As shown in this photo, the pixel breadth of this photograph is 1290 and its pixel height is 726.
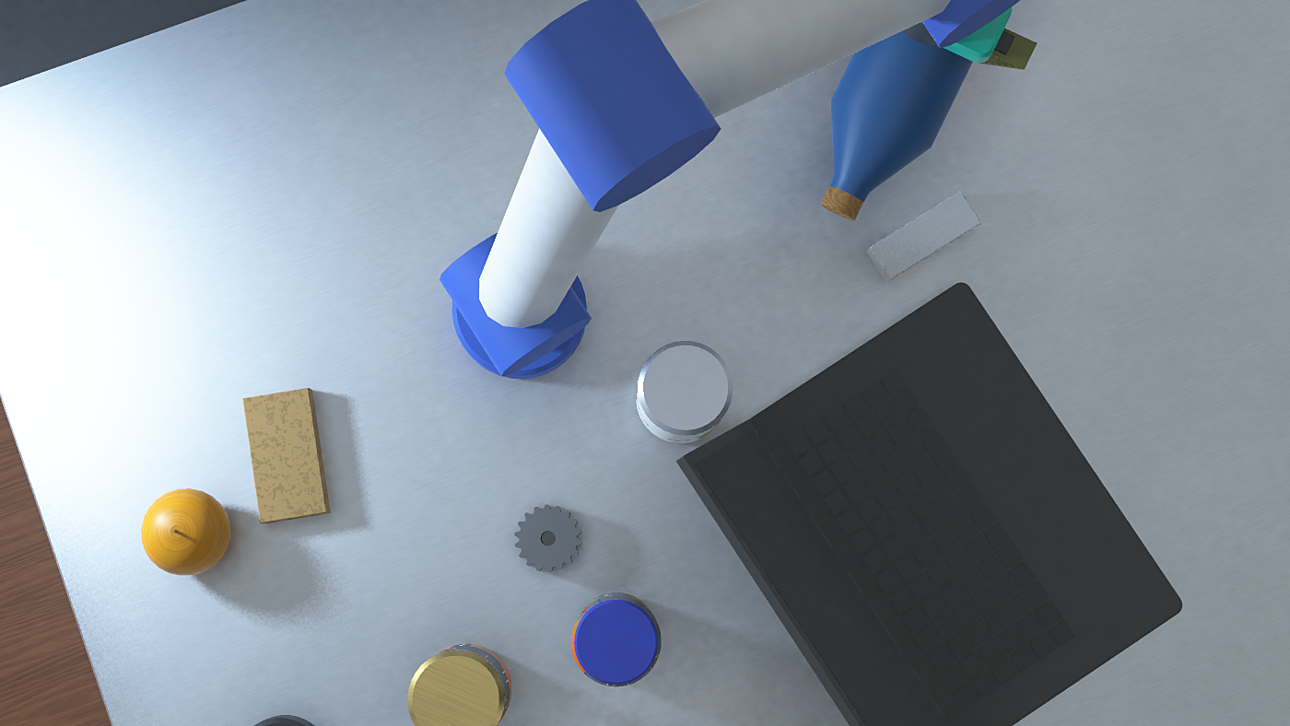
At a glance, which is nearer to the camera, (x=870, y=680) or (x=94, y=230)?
(x=870, y=680)

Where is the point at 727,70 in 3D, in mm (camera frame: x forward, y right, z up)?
(1039, 46, 164)

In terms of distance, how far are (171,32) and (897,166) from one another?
2.041 ft

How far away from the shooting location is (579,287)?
1.52 m

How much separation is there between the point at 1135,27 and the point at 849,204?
13.02 inches

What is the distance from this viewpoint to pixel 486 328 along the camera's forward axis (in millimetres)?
1433

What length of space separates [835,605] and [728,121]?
0.42 meters

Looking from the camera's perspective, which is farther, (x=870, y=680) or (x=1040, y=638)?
(x=1040, y=638)

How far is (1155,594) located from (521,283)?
605 millimetres

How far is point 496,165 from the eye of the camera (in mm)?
1564

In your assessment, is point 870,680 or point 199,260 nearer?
point 870,680

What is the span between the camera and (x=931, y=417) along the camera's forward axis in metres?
1.54

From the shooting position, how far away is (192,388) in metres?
1.54

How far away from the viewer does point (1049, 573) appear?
152.5cm

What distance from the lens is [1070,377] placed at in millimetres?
1554

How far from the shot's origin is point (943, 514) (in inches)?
60.16

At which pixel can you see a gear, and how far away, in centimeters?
[536, 532], 151.0 centimeters

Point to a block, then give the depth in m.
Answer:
(923, 237), 1.539 m

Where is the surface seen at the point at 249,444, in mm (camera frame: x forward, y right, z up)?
(1517, -323, -67)
